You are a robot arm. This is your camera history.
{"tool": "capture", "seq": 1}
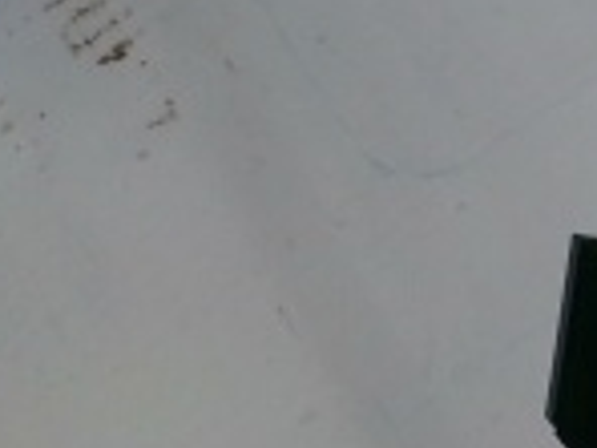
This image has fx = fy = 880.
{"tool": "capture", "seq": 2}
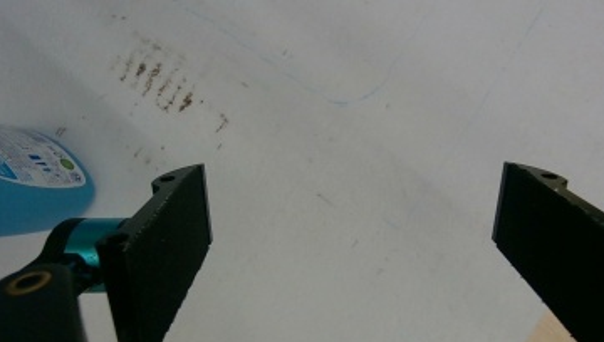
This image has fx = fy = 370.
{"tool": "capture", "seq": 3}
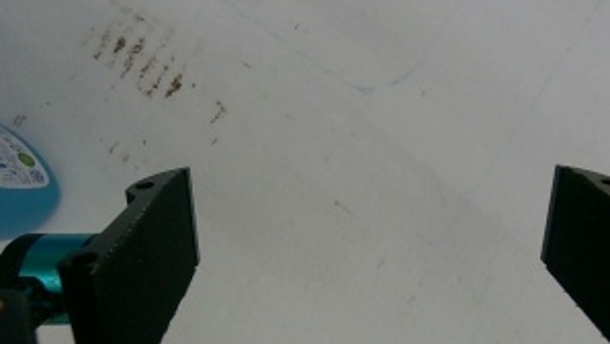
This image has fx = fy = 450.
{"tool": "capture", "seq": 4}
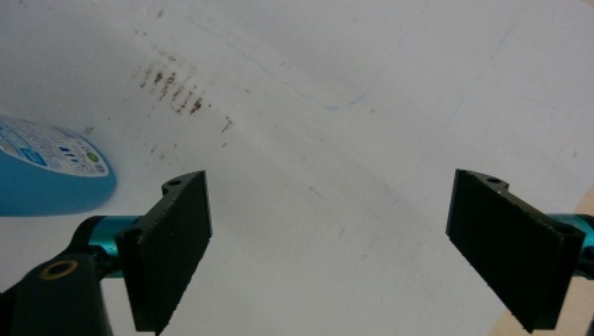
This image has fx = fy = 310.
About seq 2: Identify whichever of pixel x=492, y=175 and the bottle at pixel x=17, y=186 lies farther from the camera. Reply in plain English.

Pixel x=492, y=175 is further.

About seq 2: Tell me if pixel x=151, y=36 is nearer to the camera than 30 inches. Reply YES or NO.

YES

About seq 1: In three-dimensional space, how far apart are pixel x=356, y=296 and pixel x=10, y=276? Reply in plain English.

Best guess: 5.6 inches.

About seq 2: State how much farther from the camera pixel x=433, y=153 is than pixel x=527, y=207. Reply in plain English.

It's 7.1 inches deeper.

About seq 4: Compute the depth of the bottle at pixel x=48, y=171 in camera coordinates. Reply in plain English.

Roughly 7.9 inches from the viewpoint.

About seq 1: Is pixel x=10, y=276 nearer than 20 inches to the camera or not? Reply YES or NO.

YES

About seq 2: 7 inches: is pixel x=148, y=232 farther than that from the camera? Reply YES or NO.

NO

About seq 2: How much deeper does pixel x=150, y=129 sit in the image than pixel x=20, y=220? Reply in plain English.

Approximately 2.5 inches.

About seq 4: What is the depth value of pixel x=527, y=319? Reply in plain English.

Approximately 2.8 inches.

